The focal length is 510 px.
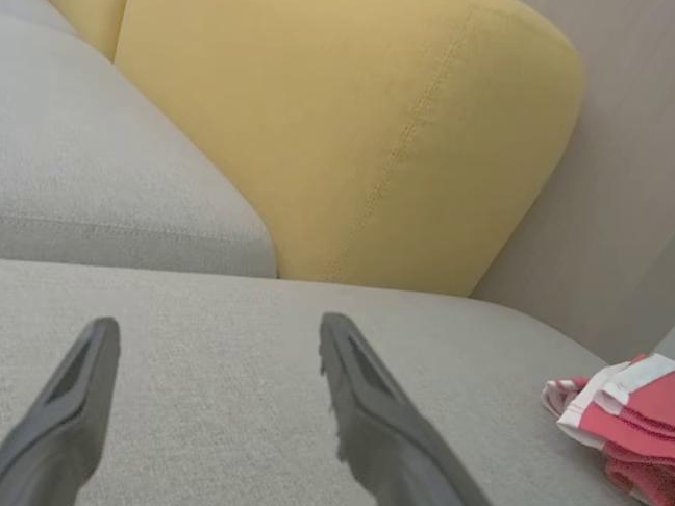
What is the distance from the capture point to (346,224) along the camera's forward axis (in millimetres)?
650

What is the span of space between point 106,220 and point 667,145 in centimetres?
67.0

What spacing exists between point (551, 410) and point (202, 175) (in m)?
0.488

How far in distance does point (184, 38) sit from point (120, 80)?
0.523 ft

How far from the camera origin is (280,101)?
74.7 centimetres

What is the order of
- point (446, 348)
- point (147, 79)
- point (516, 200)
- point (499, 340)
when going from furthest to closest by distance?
point (147, 79) > point (516, 200) > point (499, 340) > point (446, 348)

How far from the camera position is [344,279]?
66.9cm

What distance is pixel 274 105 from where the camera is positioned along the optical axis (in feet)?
2.485

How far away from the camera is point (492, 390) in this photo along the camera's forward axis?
411mm

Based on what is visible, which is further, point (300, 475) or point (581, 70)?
point (581, 70)

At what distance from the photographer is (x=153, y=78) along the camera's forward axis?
1.119 meters

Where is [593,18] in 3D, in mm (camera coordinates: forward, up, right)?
(798, 319, 340)

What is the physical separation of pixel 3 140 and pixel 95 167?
98mm

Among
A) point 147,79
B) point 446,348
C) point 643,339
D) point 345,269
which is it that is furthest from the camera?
point 147,79

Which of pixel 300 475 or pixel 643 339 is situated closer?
pixel 300 475

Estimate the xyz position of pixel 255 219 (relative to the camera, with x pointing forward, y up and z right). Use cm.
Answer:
(66.4, 4.5, -10.6)

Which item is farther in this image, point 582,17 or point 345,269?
point 582,17

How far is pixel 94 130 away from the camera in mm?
605

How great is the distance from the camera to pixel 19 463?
62 mm

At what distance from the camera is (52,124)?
560 millimetres

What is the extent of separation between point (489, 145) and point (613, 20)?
0.289m

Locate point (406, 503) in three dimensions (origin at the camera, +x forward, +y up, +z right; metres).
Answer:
(0.070, -0.034, 0.009)

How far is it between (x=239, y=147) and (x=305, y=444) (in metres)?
0.637
